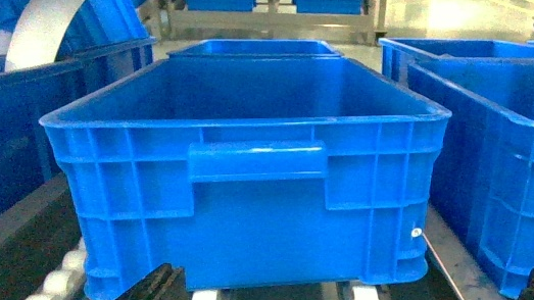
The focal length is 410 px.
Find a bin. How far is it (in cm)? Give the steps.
Position in the image: (243, 189)
Edges: (67, 177), (439, 153)
Span in the image = √((439 − 67)² + (177 − 153)²) = 373 px
True span ≈ 29.4 cm
Depth = focal length × true span ÷ span in the image = 410 × 29.4 ÷ 373 = 32.3 cm
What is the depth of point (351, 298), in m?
0.382
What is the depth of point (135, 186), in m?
0.310
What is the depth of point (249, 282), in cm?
36.9
